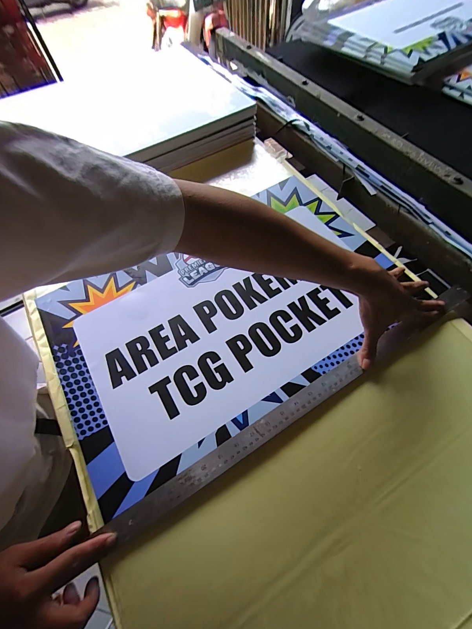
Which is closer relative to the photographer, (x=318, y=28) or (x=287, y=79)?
(x=287, y=79)

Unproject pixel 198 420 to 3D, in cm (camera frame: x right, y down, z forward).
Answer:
(-5.3, 15.2, 38.2)

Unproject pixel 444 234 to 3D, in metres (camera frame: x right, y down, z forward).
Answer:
(0.366, -0.139, 0.468)

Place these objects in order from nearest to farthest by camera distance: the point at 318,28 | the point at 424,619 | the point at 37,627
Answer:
the point at 37,627, the point at 424,619, the point at 318,28

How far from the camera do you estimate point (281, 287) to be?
0.476 m

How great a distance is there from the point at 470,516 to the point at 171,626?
367 millimetres

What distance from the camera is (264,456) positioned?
0.359 metres

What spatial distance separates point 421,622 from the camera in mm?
282

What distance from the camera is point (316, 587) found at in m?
0.300

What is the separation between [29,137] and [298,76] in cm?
83.5

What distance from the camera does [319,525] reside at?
1.063ft

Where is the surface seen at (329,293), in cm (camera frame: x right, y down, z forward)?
(16.4, -3.7, 46.8)

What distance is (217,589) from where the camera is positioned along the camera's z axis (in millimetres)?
305

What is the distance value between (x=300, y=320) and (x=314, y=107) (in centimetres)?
63.0

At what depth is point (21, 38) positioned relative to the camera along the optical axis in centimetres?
174.4

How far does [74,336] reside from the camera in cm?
44.9

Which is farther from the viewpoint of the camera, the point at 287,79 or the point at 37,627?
the point at 287,79

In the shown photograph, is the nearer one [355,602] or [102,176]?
[102,176]

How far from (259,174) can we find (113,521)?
2.277ft

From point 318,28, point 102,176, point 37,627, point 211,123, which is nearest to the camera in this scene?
point 102,176

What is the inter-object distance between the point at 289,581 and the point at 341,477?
127 mm

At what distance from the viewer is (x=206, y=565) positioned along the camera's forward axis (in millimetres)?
314

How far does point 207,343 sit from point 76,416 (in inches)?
8.57
